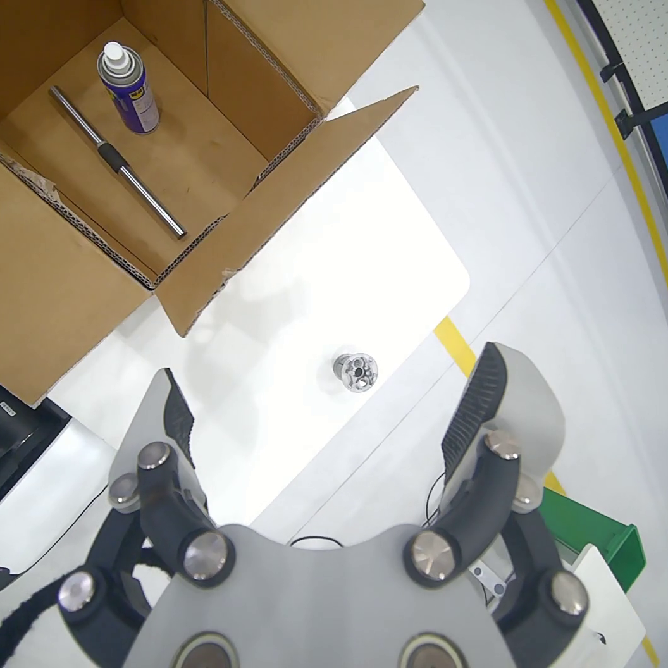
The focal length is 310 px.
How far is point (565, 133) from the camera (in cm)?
148.0
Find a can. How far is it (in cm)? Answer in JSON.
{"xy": [127, 88], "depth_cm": 28.9}
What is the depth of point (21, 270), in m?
0.224
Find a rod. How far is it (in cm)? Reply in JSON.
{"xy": [117, 162], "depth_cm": 35.9}
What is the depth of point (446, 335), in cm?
128.1
